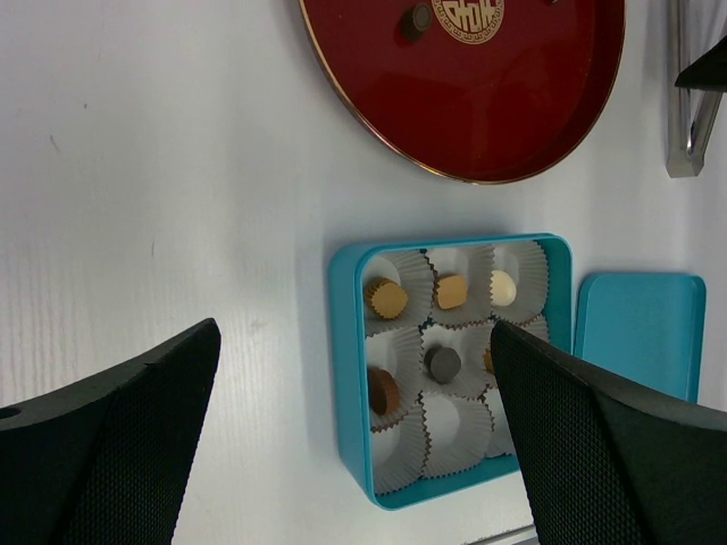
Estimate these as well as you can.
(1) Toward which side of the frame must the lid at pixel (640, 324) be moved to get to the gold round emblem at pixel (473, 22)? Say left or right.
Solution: left
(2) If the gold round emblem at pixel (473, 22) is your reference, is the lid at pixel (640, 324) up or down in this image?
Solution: down
